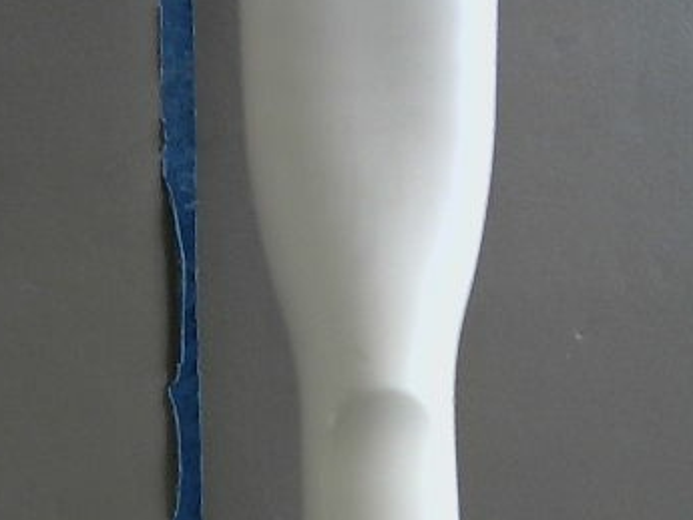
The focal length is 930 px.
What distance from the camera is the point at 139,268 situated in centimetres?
27.5

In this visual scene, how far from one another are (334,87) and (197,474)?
190 mm

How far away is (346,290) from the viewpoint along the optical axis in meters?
0.12

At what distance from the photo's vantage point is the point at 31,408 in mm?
276

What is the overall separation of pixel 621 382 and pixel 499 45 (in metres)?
0.11

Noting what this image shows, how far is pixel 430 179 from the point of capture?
0.410 feet

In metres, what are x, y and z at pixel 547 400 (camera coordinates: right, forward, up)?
(0.063, 0.296, -0.044)

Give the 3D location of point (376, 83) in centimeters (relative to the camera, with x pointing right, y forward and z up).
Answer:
(0.4, 12.3, 2.4)

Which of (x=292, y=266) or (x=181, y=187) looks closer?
(x=292, y=266)

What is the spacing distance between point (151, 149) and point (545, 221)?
4.78 inches

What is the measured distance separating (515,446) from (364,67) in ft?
0.65

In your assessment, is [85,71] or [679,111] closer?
[85,71]

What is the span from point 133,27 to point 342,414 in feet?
0.58

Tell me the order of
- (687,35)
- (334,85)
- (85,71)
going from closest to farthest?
(334,85)
(85,71)
(687,35)

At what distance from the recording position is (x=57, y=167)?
26.8 cm

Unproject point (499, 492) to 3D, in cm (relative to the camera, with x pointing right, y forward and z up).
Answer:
(4.8, 29.8, -7.3)

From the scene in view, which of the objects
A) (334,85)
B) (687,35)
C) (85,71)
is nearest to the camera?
(334,85)

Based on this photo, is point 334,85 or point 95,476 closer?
point 334,85

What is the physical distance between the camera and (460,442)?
295mm

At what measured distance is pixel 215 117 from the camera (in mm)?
272

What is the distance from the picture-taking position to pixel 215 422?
28.4 cm

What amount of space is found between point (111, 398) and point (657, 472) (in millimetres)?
174

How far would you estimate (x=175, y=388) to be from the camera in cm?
28.1
